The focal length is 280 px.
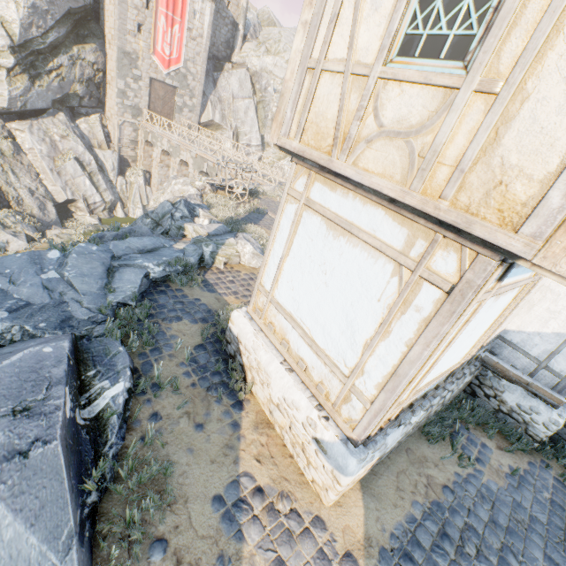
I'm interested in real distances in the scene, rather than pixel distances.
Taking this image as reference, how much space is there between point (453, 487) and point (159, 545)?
4634mm

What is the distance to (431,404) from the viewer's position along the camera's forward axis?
195 inches

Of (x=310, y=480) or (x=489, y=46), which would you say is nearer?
(x=489, y=46)

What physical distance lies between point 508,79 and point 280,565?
17.3 feet

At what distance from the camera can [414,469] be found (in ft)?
16.1

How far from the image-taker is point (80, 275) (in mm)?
6074

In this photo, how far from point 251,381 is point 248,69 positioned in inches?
1602

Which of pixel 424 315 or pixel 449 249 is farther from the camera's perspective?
pixel 424 315

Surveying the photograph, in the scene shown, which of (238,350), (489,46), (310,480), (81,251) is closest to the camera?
(489,46)

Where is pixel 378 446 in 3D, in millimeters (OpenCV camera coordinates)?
(1333, 2267, 3932)

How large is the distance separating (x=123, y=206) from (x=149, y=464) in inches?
1192

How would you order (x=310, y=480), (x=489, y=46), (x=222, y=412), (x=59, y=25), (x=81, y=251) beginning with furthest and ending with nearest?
1. (x=59, y=25)
2. (x=81, y=251)
3. (x=222, y=412)
4. (x=310, y=480)
5. (x=489, y=46)

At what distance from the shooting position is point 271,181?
2228 centimetres

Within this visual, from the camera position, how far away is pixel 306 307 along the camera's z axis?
434cm

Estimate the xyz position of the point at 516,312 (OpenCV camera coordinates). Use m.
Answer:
(5.04, 0.64, 6.10)

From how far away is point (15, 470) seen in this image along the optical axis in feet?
7.81

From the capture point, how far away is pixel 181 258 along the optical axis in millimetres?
7629

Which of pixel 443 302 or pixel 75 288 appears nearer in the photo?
pixel 443 302

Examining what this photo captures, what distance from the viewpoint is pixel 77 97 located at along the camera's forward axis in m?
24.5

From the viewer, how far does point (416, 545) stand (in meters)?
3.92

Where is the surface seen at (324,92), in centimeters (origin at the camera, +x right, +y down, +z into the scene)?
(51, -235, 348)

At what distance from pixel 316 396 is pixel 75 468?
301cm

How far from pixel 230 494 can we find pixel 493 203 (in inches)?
175
